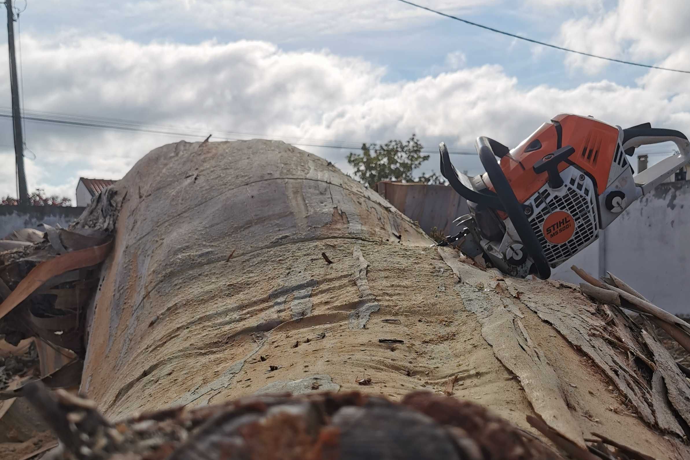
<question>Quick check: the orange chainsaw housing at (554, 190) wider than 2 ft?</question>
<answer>No.</answer>
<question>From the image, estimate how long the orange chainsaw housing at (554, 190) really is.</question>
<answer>About 1.4 ft.</answer>
